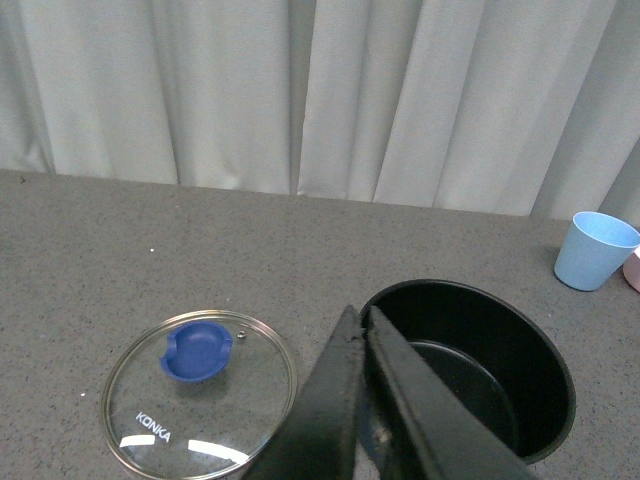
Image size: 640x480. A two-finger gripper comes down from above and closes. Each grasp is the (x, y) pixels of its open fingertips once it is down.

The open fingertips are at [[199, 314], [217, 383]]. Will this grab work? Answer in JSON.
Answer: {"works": false, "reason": "finger_hits_object"}

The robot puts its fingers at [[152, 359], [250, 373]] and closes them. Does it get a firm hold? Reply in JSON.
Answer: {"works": true}

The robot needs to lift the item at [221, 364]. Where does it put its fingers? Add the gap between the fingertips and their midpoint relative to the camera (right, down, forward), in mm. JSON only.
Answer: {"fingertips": [[151, 383], [246, 361]], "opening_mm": 81, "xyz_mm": [-103, 109, 345]}

